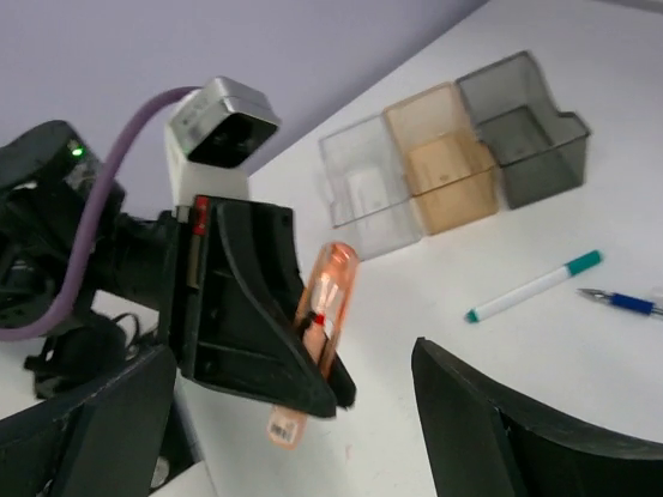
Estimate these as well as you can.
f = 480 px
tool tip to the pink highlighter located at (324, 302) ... 88 mm
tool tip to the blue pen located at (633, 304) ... 334 mm
